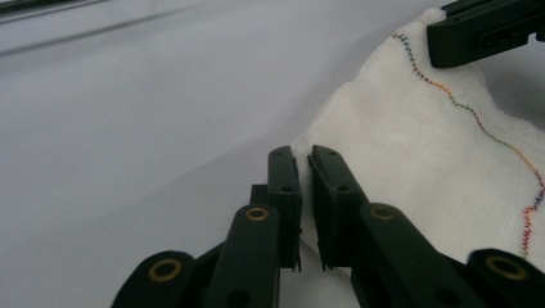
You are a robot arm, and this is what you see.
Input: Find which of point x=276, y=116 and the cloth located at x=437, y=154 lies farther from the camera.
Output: Point x=276, y=116
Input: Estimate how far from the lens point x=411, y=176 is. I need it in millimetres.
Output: 106 mm
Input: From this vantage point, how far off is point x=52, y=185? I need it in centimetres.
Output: 10.4 cm
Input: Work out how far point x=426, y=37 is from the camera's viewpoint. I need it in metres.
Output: 0.136 m
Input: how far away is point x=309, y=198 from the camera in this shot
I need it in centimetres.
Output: 9.3 cm
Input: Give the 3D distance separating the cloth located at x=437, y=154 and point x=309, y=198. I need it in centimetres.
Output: 6.5 cm
